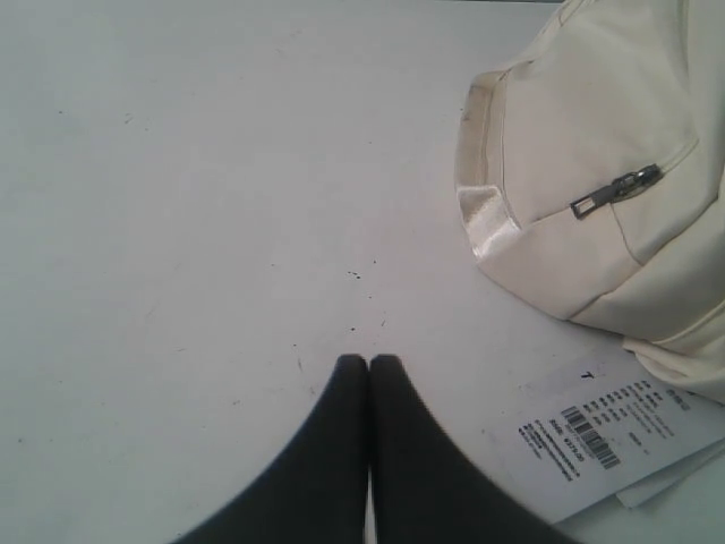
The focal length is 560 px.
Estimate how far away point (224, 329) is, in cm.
20.5
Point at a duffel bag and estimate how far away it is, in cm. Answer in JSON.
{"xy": [612, 149], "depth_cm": 19.6}
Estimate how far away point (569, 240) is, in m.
0.193
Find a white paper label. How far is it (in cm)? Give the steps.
Position in the image: (617, 428)
Endpoints: (566, 366), (628, 487)
Size in the image = sqrt((628 - 566)^2 + (487 - 366)^2) = 136 px
Real size: about 4.3 cm
Depth = focal length * real size / size in the image = 560 * 4.3 / 136 = 17.7 cm
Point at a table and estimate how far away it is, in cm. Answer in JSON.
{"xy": [171, 227], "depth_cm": 25.1}
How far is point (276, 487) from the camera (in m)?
0.070
